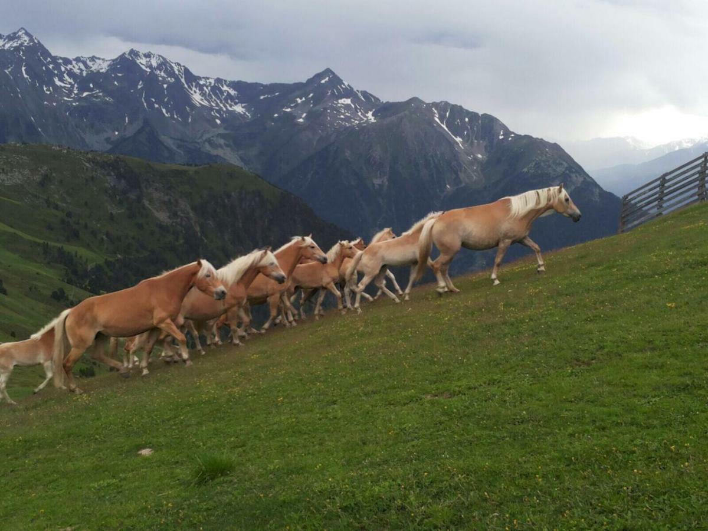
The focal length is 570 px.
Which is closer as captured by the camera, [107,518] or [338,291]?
[107,518]

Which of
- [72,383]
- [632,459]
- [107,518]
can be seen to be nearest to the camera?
[632,459]

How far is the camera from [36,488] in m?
12.6

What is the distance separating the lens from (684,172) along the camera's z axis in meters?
39.1

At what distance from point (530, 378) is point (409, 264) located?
15.5 m

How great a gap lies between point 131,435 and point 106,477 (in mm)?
2502

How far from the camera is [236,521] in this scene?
9.26 meters

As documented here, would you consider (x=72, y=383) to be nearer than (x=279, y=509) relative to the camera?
No

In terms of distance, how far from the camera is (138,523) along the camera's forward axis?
9781 millimetres

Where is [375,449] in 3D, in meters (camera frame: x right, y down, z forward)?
(0.40, 3.43, 10.68)

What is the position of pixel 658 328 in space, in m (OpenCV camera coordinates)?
(7.20, 1.50, 13.53)

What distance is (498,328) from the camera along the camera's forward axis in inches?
664

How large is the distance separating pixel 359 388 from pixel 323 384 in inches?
53.9

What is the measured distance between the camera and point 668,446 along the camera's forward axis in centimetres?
851

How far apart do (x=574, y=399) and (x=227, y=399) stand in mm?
9376

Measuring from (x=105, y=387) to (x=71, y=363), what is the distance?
1.59m

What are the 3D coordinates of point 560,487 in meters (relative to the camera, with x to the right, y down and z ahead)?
(2.91, 3.12, 8.06)

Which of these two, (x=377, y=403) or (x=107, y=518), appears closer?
(x=107, y=518)

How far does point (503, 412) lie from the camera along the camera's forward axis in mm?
10914

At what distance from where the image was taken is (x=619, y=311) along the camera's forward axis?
51.5 feet

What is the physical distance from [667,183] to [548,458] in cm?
4504

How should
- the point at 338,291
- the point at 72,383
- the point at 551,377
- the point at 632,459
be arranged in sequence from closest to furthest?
the point at 632,459 → the point at 551,377 → the point at 72,383 → the point at 338,291

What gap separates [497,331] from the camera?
1662 cm
